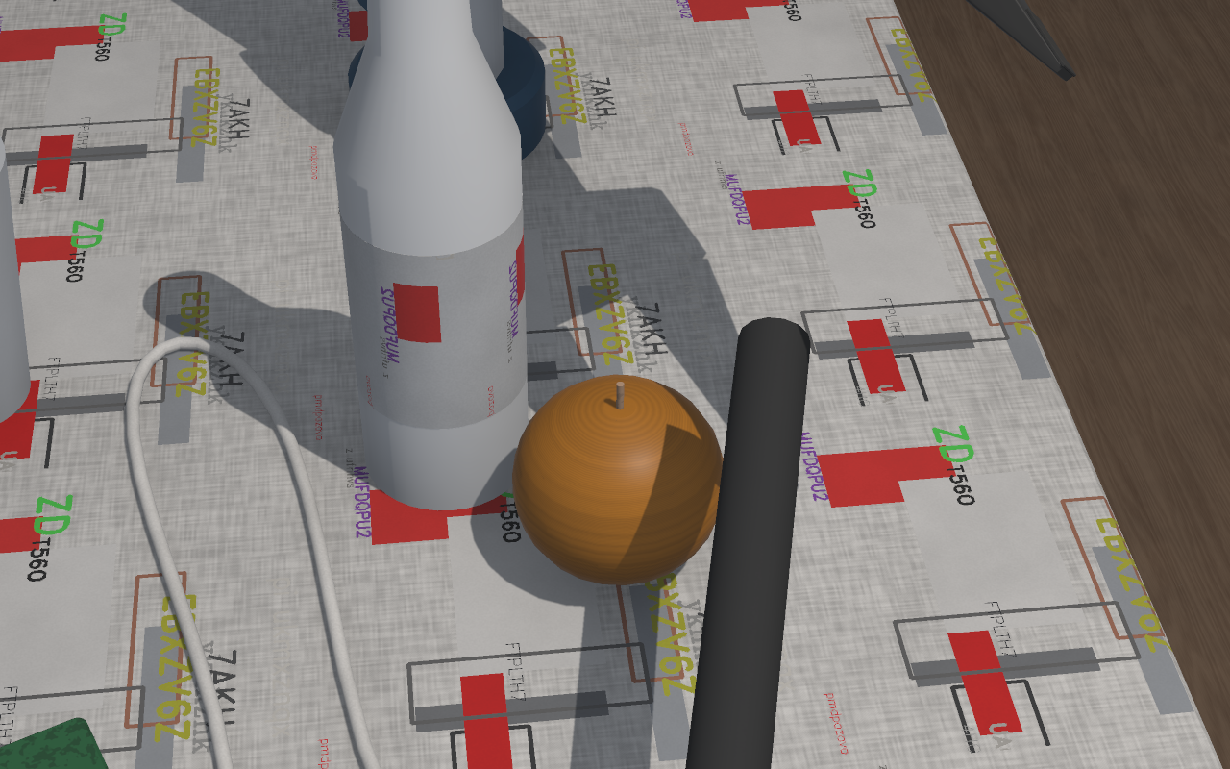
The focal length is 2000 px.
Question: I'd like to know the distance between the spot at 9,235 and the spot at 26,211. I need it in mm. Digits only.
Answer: 141

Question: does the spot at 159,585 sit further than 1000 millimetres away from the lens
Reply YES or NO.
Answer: NO

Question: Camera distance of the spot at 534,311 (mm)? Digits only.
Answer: 791

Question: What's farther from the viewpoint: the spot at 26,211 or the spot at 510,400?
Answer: spot at 26,211

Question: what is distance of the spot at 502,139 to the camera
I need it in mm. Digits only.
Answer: 626

